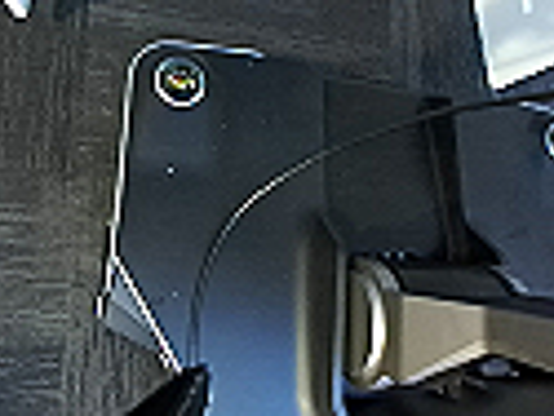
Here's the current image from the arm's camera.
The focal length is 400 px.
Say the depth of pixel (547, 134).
approx. 0.595m

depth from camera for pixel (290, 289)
approx. 0.423m

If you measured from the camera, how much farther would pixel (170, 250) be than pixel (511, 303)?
approx. 0.106m

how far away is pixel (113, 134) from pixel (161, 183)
approx. 0.323m

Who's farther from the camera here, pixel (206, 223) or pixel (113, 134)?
pixel (113, 134)

